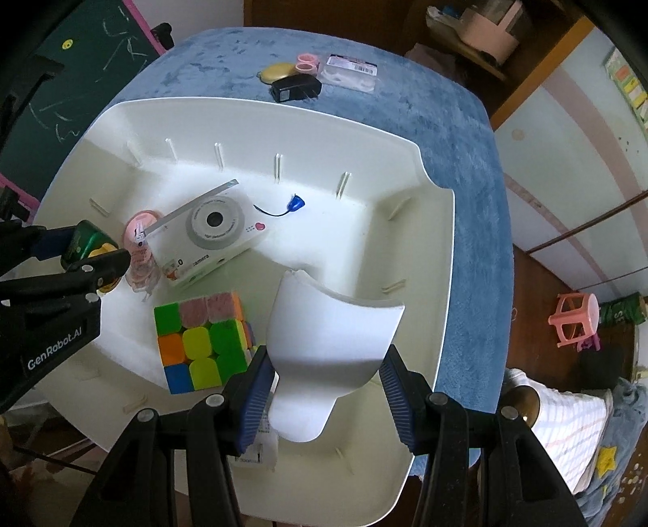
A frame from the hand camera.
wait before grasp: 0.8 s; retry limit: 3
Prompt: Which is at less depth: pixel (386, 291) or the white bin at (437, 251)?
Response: the white bin at (437, 251)

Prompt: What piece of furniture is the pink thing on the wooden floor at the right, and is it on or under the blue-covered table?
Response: A stool, neither on nor under it

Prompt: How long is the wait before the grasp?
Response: 0.8 s

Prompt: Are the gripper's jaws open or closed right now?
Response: Open

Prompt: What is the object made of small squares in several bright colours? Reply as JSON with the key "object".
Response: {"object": "puzzle cube"}

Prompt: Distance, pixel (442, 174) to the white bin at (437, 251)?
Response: approximately 17.0 cm

